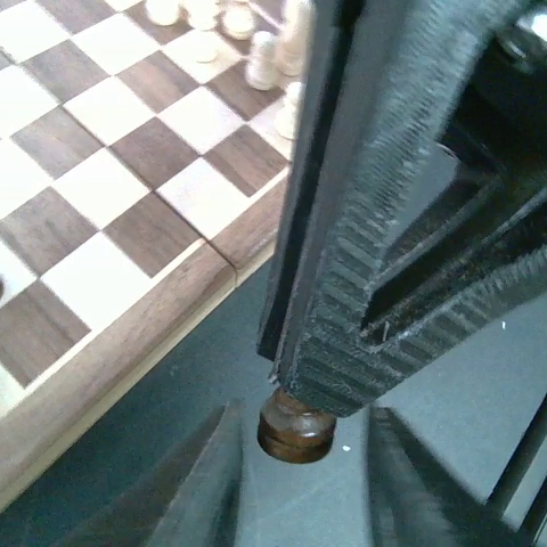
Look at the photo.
State whether the pale chessmen located at [261, 74] appears left or right of the gripper.
left
How much do the fingers need to go left or right to get in line with the dark brown chessmen located at [294, 432]?
0.2cm to the left
Am I supposed to move up or down in my camera frame to point at the pale chessmen located at [261, 74]?
up
Measured only along the gripper's pointing direction, how far away from the fingertips is the pale chessmen located at [261, 74]?
17.0cm
